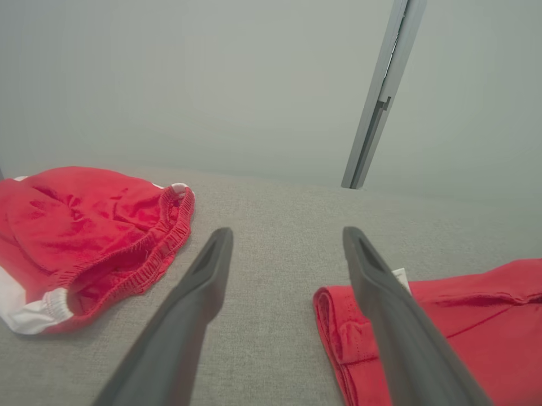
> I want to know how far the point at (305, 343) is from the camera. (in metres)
0.218 m
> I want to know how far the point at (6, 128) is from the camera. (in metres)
0.646 m
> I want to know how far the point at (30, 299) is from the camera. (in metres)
0.216 m
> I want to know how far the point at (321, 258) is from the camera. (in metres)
0.300 m
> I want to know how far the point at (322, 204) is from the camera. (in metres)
0.410 m
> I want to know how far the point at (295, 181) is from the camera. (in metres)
0.777 m
